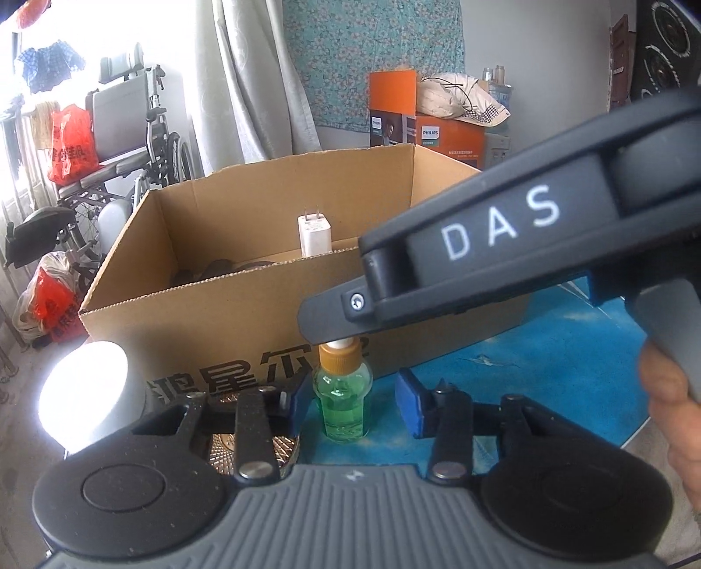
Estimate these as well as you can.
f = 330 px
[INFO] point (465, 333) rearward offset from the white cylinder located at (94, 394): 154 mm.
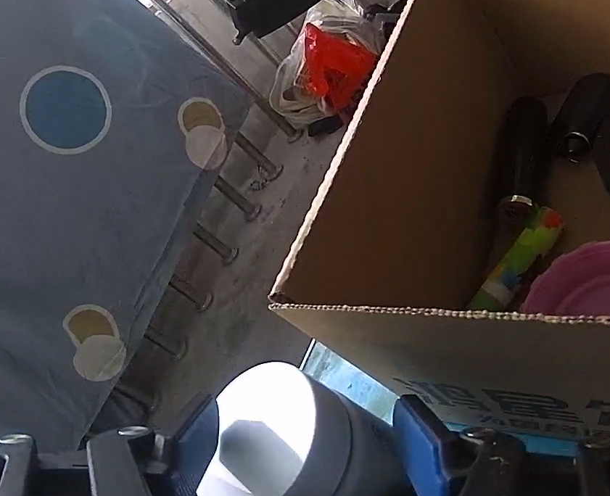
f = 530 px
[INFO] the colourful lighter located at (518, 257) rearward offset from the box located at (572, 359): 120 mm.
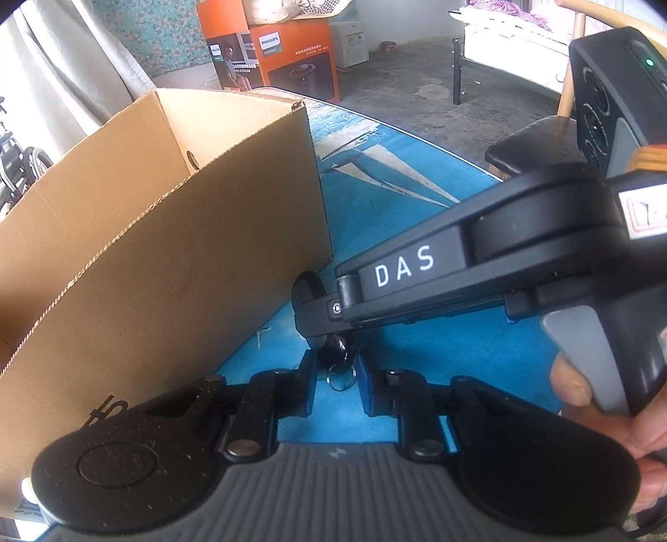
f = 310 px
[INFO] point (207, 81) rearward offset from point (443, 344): 1350 mm.
